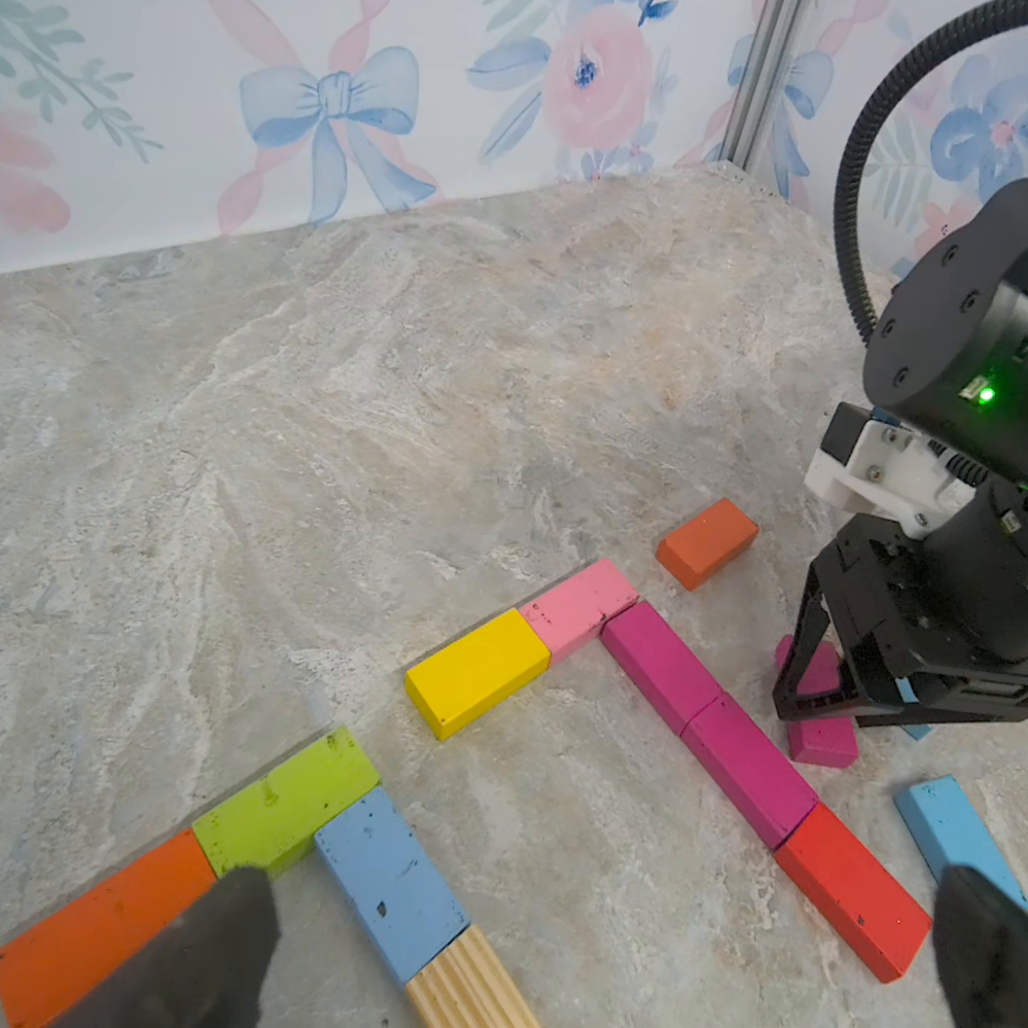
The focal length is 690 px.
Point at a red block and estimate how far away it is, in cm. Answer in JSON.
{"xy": [829, 864], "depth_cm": 29.1}
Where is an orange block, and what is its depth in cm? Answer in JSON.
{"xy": [61, 959], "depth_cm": 21.9}
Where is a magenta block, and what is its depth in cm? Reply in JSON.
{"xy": [727, 740], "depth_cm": 31.8}
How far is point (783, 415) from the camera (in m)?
0.520
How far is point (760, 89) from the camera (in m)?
0.781
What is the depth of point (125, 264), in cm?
45.9
